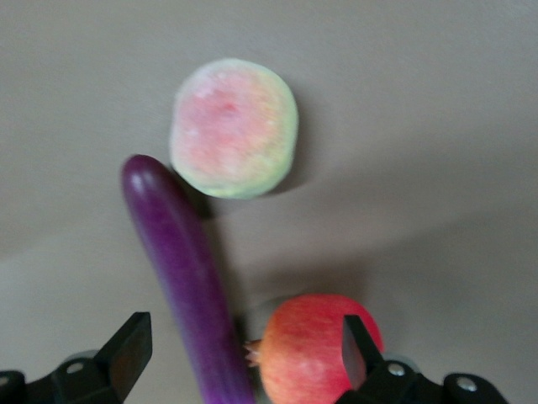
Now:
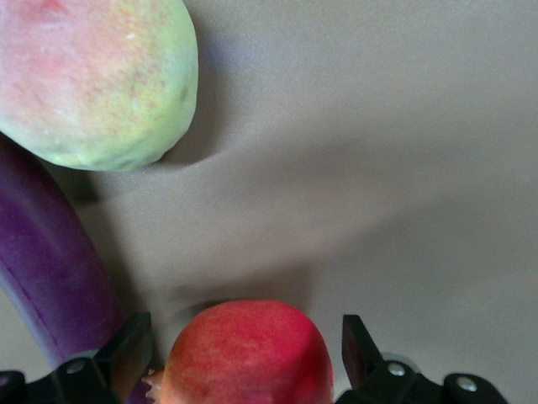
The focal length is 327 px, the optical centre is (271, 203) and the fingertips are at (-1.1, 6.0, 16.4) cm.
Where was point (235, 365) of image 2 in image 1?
[318, 333]
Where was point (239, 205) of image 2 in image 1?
[314, 222]
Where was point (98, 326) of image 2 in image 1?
[214, 305]
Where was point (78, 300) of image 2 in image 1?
[203, 286]
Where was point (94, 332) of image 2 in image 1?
[212, 309]
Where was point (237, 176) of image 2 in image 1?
[314, 201]
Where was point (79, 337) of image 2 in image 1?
[203, 311]
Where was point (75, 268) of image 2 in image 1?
[202, 264]
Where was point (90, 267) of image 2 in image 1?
[210, 264]
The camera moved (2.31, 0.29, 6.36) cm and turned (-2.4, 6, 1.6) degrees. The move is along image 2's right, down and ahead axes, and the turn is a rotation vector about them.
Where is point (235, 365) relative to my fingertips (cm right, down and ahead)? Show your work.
In image 1: (318, 333)
Lens distortion: small
Corrected for the turn = (318, 333) rotated by (2.4, -6, -1.6) degrees = (286, 315)
Shift in x = 286 - 235 = 51 px
Pixels from centre = 286 - 271 = 15 px
Depth = (focal length * move right - pixels from centre * move ahead) / shift = (327 * 2.31 - 15 * 6.36) / 51 = (755.37 - 95.4) / 51 = 659.97 / 51 = 12.9 cm
Right of the camera = (x - centre x) * depth / focal length = (235 - 271) * 12.9 / 327 = -1.4 cm
Down from the camera = (y - centre y) * depth / focal length = (365 - 203) * 12.9 / 327 = 6.4 cm
From the fingertips = (right, down, depth) - fingertips = (-1.4, 6.4, 12.9) - (-1.1, 6.0, 16.4) = (-0.3, 0.4, -3.5) cm
Is that point where the fingertips would close? maybe
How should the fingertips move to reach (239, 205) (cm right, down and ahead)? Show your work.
In image 1: (314, 222)
Lens distortion: small
Corrected for the turn = (314, 222) rotated by (2.4, -6, -1.6) degrees = (280, 207)
Shift in x = 280 - 239 = 41 px
Pixels from centre = 280 - 271 = 9 px
Depth = (focal length * move right - pixels from centre * move ahead) / shift = (327 * 2.31 - 9 * 6.36) / 41 = (755.37 - 57.24) / 41 = 698.13 / 41 = 17.0 cm
Right of the camera = (x - centre x) * depth / focal length = (239 - 271) * 17.0 / 327 = -1.7 cm
Down from the camera = (y - centre y) * depth / focal length = (205 - 203) * 17.0 / 327 = 0.1 cm
From the fingertips = (right, down, depth) - fingertips = (-1.7, 0.1, 17.0) - (-1.1, 6.0, 16.4) = (-0.6, -5.9, 0.6) cm
Is that point where the fingertips would close? no
